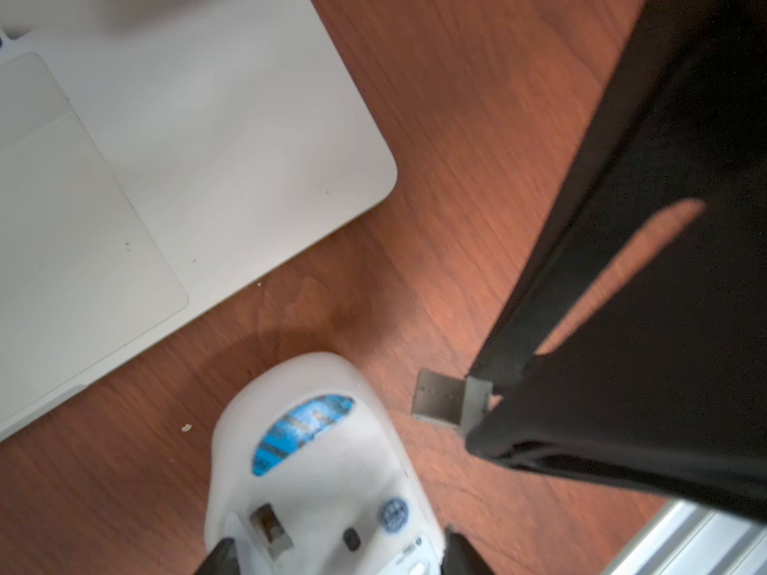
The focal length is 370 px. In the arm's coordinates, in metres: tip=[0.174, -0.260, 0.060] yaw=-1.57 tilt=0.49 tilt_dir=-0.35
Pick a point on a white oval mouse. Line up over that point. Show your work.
White oval mouse: pixel (318, 499)
Going straight down, the gripper lands at: (338, 525)
Gap right in the picture ≈ -0.006 m
Gap up in the picture ≈ 0.007 m
Picture right, in the arm's axes = (cos(yaw), sin(yaw)) = (cos(-1.57), sin(-1.57)) = (0.001, -1.000)
Picture up, in the arm's axes = (-sin(yaw), cos(yaw)) = (1.000, 0.001)
Move = gap right * picture right + gap up * picture up = -0.006 * (0.001, -1.000) + 0.007 * (1.000, 0.001) = (0.007, 0.006) m
Target = tip + move = (0.174, -0.260) + (0.007, 0.006) = (0.181, -0.254) m
Distance to move = sqrt(0.007^2 + 0.006^2) = 0.009 m
Lined up already (within 0.02 m)? 0.009 < 0.02, so yes
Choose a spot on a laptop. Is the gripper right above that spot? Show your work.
Laptop: pixel (66, 185)
Going straight down, the gripper lands at: (338, 525)
Gap right in the picture ≈ -0.083 m
Gap up in the picture ≈ 0.096 m
Picture right, in the arm's axes = (cos(yaw), sin(yaw)) = (cos(-1.57), sin(-1.57)) = (0.001, -1.000)
Picture up, in the arm's axes = (-sin(yaw), cos(yaw)) = (1.000, 0.001)
Move = gap right * picture right + gap up * picture up = -0.083 * (0.001, -1.000) + 0.096 * (1.000, 0.001) = (0.096, 0.083) m
Target = tip + move = (0.174, -0.260) + (0.096, 0.083) = (0.270, -0.177) m
Distance to move = sqrt(0.096^2 + 0.083^2) = 0.127 m
Lined up (within 0.02 m)? 0.127 >= 0.02, so no
